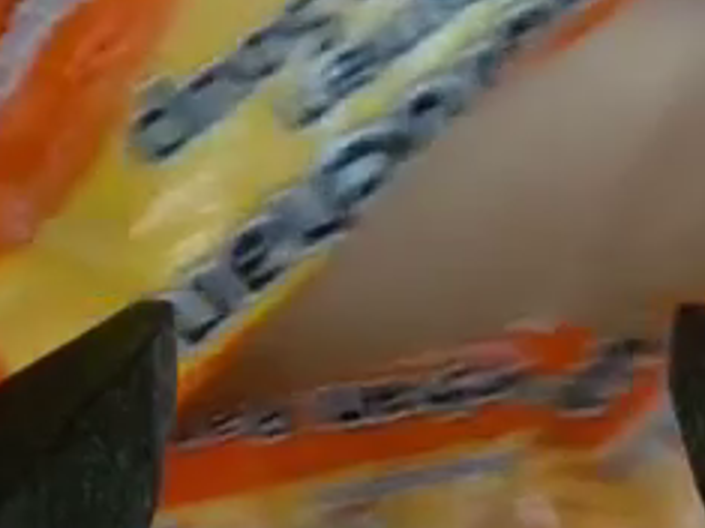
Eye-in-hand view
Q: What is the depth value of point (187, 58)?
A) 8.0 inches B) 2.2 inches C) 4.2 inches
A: C
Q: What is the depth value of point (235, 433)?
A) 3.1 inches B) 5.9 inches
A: B
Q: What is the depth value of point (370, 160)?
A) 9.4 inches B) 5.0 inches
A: B
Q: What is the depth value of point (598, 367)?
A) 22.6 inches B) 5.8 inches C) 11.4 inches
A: B
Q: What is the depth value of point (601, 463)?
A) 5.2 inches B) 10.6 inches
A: A
